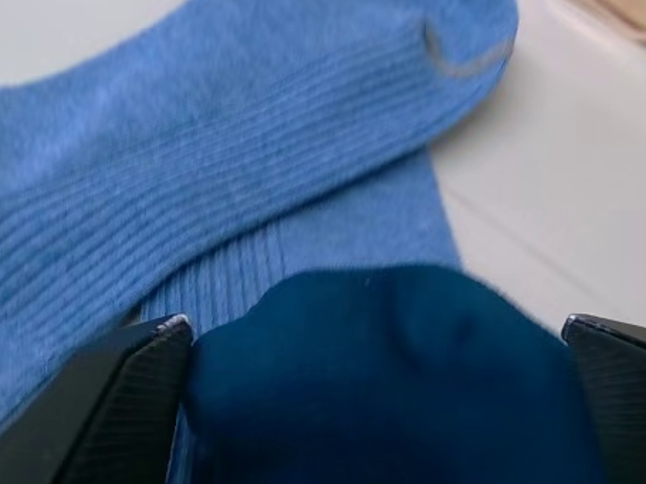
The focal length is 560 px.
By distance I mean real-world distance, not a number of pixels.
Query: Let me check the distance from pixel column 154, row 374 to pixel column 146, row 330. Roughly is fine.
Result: 8 mm
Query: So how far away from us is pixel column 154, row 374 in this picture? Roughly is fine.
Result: 82 mm
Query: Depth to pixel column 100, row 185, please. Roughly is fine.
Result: 133 mm
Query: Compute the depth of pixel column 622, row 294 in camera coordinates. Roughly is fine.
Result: 145 mm
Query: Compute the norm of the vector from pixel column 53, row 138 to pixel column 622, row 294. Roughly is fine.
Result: 152 mm
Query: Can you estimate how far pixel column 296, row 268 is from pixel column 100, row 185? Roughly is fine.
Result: 51 mm
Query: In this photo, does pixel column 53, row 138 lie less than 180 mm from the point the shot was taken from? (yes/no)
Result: yes
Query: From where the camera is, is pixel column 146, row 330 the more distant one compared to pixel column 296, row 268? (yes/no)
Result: no
